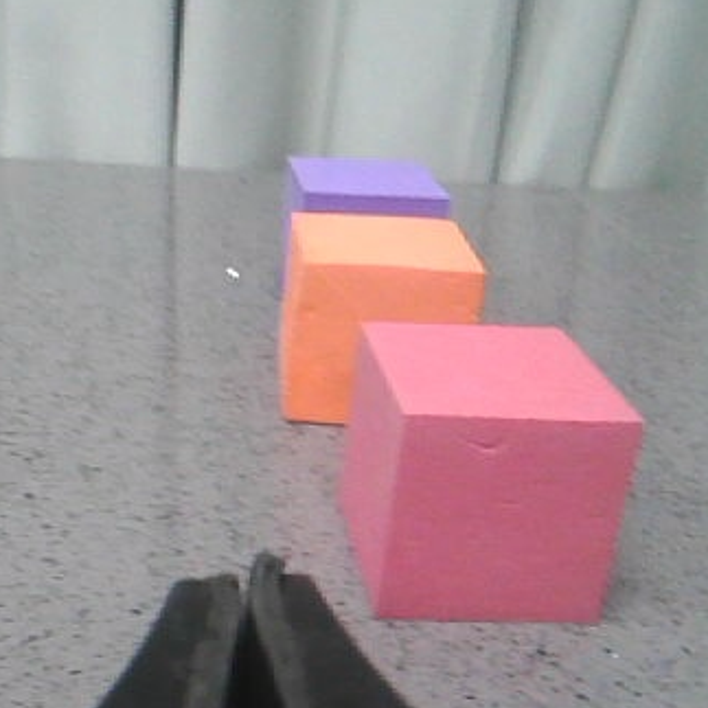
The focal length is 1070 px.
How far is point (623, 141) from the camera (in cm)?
70.7
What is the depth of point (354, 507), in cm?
31.1
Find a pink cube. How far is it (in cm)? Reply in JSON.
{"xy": [494, 441], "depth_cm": 26.0}
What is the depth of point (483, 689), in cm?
25.9
